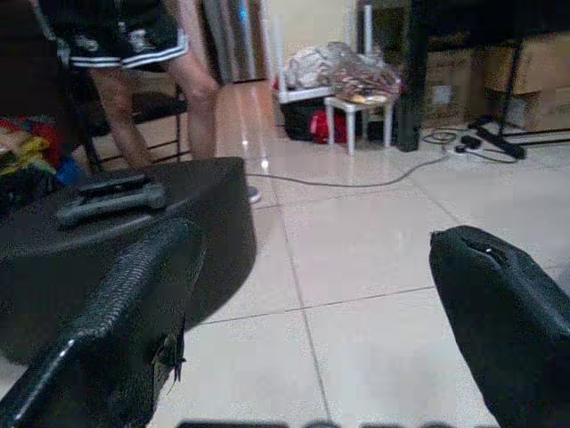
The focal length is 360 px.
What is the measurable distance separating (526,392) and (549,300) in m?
0.02

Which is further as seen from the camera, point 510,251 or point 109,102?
point 109,102

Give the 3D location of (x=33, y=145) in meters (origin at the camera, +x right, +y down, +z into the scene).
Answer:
(-0.931, -0.244, 1.312)

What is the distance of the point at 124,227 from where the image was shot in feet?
2.36

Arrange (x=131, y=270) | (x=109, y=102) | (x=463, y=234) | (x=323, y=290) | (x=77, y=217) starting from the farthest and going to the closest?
(x=109, y=102)
(x=323, y=290)
(x=77, y=217)
(x=463, y=234)
(x=131, y=270)

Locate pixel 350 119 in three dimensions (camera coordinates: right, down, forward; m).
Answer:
(0.275, -0.428, 1.675)

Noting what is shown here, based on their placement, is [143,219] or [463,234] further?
[143,219]

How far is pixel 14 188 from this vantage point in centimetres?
103.8

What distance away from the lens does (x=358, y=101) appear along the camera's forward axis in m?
1.62

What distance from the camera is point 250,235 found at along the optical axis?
1.04 m

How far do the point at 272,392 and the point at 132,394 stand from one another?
0.74 metres

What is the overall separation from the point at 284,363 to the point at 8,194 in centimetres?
91.1

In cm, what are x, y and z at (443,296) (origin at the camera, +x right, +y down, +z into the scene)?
(4.2, 2.3, 9.9)

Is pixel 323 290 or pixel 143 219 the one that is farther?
pixel 323 290

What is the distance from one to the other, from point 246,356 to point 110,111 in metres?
0.91

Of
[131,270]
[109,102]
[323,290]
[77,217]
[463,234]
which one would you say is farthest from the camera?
[109,102]

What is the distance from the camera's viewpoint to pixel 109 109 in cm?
120.0

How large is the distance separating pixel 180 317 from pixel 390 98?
5.505ft

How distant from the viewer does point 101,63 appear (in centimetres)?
108.3

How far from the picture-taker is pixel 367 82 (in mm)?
1604

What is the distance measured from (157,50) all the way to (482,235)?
120.2cm

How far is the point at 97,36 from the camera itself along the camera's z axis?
3.413ft

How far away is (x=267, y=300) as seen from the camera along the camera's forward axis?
0.96 metres
